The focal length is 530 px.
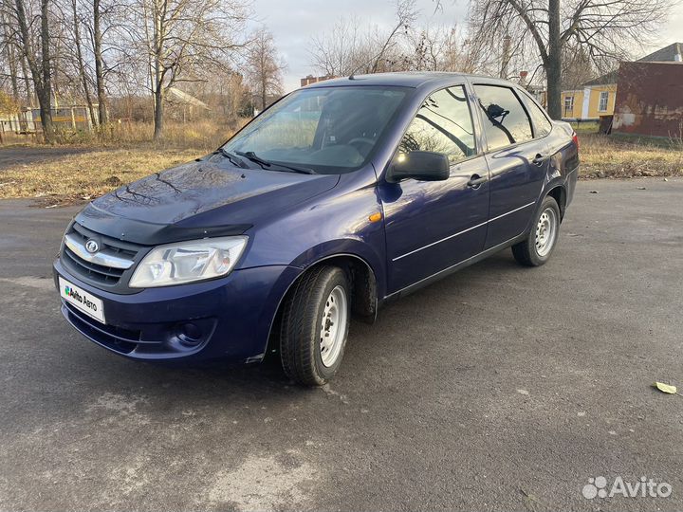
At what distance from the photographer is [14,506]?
7.14 ft

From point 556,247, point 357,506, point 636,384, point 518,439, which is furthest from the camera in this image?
point 556,247

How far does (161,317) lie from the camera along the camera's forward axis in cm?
258

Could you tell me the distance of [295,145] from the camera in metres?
3.78

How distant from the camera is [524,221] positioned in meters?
4.71

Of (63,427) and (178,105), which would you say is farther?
(178,105)

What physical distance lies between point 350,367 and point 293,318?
2.42 ft

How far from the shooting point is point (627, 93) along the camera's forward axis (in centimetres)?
2659

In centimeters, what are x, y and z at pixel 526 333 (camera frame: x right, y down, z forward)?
(133, 56, 383)

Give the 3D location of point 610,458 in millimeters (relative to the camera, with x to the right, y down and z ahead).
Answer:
(1246, 938, 2469)

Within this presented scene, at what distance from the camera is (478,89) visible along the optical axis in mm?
4344

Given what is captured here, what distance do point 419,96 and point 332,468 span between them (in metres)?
2.50

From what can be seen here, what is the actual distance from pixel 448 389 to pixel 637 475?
103cm

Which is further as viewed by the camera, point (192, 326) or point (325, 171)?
point (325, 171)

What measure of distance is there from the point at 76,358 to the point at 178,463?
1.41 meters

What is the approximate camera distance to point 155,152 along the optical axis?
61.7 feet

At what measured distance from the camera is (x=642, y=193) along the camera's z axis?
932 centimetres

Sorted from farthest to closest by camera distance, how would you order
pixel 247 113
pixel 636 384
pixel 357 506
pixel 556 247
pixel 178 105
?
1. pixel 247 113
2. pixel 178 105
3. pixel 556 247
4. pixel 636 384
5. pixel 357 506

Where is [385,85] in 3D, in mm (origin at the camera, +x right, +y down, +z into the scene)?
(321, -1239, 3877)

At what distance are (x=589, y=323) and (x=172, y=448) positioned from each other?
3.05m

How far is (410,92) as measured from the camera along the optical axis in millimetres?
3713

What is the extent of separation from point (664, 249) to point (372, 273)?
4278mm

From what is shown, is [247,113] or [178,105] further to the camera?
[247,113]
